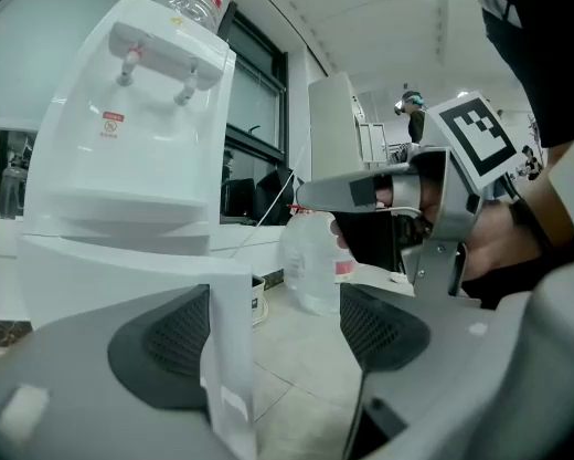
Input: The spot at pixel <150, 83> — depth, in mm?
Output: About 166mm
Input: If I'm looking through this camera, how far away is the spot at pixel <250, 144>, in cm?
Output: About 116.0cm
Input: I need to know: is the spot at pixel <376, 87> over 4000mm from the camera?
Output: No
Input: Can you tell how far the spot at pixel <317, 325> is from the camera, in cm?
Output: About 64.4cm
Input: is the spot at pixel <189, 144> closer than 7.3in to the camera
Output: No
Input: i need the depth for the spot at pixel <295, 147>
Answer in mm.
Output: About 1476mm
